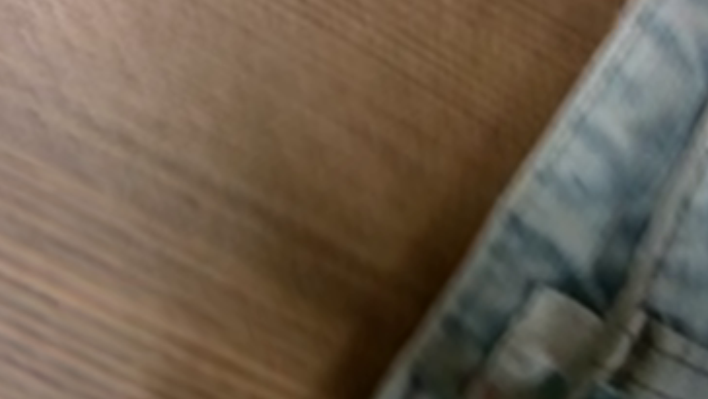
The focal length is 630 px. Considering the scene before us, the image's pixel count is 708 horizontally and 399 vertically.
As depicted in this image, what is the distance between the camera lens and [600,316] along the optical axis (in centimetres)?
9.8

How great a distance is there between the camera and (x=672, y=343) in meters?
0.096

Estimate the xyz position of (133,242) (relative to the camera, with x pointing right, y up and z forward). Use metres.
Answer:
(-0.033, -0.007, 0.096)

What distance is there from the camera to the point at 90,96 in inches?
3.70

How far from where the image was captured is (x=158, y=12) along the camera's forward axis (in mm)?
94

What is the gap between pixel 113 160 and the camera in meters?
0.095

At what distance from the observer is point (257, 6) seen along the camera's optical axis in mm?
96

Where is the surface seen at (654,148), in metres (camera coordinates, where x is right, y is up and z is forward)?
(0.049, 0.008, 0.102)

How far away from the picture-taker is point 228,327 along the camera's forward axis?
0.321 ft

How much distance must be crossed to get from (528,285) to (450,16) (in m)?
0.044

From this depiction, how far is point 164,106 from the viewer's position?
0.095 meters

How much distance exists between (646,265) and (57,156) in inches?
3.60

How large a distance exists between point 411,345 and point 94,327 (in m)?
0.049

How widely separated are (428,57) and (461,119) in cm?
1.1

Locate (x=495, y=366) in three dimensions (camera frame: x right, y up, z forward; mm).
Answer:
(22, -27, 98)

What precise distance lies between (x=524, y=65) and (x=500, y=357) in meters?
0.046

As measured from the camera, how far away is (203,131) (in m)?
0.096

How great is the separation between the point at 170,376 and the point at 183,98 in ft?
0.140
